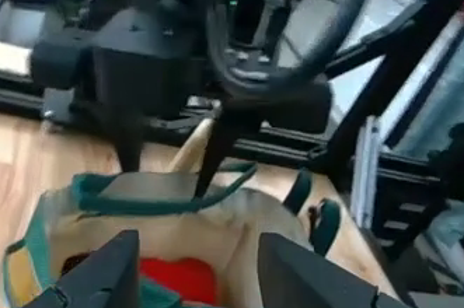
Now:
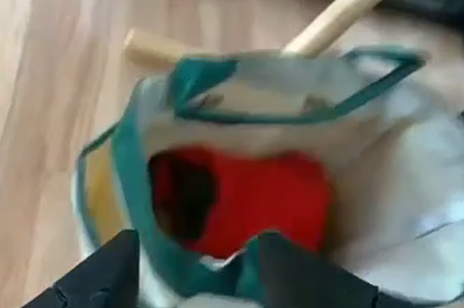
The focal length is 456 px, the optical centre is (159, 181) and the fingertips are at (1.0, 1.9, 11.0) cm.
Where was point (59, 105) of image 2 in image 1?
out of view
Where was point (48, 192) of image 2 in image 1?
out of view
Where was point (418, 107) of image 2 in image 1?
[259, 204]
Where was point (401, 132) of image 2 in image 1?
[254, 224]
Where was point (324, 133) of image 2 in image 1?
[203, 236]
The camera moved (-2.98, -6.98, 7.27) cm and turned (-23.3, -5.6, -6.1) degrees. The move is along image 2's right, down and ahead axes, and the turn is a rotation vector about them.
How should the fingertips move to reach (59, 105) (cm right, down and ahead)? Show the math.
In image 1: out of view, so can't triangulate
Depth by eye ≈ 33.8 cm
Right of the camera = (x − centre x) × depth ÷ focal length = (59 − 159) × 33.8 ÷ 456 = -7.4 cm
Down from the camera = (y − centre y) × depth ÷ focal length = (105 − 181) × 33.8 ÷ 456 = -5.6 cm
Offset = (right, down, depth) − fingertips = (-7.4, -5.6, 33.8) − (1.0, 1.9, 11.0) = (-8.4, -7.5, 22.8) cm
If I closed now, would that point be between the fingertips? no
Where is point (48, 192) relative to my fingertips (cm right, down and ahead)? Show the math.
In image 1: out of view, so can't triangulate
Depth by eye ≈ 30.9 cm
Right of the camera = (x − centre x) × depth ÷ focal length = (48 − 159) × 30.9 ÷ 456 = -7.5 cm
Down from the camera = (y − centre y) × depth ÷ focal length = (192 − 181) × 30.9 ÷ 456 = 0.7 cm
Offset = (right, down, depth) − fingertips = (-7.5, 0.7, 30.9) − (1.0, 1.9, 11.0) = (-8.5, -1.2, 19.9) cm
If I closed now, would that point be between the fingertips? no
